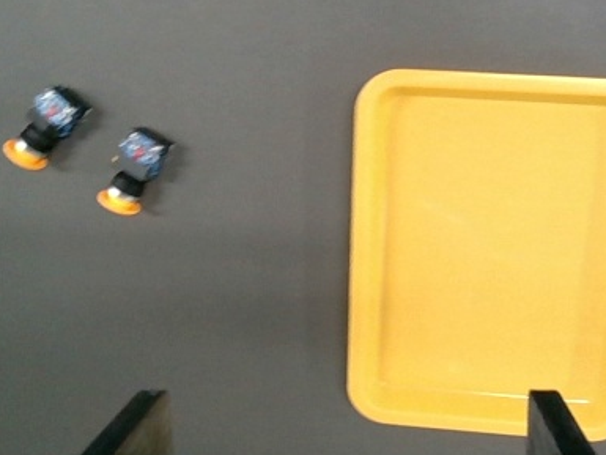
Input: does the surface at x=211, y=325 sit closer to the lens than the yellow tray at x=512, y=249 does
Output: no
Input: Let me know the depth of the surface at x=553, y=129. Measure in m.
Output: 0.513 m, roughly.
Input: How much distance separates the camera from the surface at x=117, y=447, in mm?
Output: Depth: 130 mm.
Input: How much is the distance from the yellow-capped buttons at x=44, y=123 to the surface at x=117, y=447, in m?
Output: 0.518 m
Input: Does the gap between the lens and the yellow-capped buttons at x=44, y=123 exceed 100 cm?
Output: no
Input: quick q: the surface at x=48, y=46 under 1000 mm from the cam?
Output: yes
